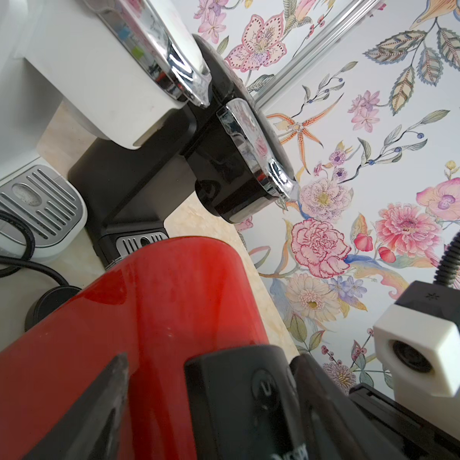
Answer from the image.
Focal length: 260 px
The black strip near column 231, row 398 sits 0.014 meters from the gripper's fingertips.
